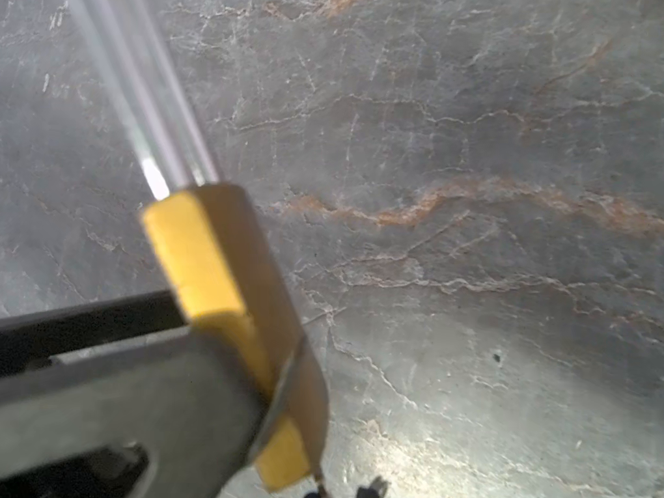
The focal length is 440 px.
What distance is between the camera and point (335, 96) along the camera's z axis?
8.90 inches

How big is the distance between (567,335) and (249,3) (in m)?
0.235

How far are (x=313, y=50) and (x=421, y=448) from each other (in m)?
0.192

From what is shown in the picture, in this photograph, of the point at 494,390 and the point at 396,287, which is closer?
the point at 494,390

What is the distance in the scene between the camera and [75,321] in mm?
105

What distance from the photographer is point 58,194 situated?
0.342m

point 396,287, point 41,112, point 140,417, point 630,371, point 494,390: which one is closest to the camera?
point 140,417

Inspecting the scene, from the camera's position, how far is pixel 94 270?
311 mm

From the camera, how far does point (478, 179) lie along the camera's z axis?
18.7 centimetres

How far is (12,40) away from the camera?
0.399 meters

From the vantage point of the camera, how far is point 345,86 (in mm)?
224

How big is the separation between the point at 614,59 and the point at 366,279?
0.128 metres

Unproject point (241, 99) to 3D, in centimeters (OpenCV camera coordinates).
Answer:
(-5.2, -8.0, 25.7)

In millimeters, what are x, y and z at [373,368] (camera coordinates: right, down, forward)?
(20, 52, 202)

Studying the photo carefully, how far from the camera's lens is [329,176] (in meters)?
0.223

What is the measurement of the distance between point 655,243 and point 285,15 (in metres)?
0.206

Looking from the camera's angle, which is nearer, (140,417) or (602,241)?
(140,417)

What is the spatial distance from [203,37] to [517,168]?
8.09 inches

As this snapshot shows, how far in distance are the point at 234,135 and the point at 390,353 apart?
0.148 metres

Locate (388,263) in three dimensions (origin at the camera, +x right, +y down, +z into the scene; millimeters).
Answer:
(27, 6, 203)

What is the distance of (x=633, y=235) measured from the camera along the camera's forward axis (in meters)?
0.158

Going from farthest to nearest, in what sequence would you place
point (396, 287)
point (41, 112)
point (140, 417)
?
point (41, 112)
point (396, 287)
point (140, 417)

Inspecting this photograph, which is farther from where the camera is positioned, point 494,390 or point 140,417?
point 494,390
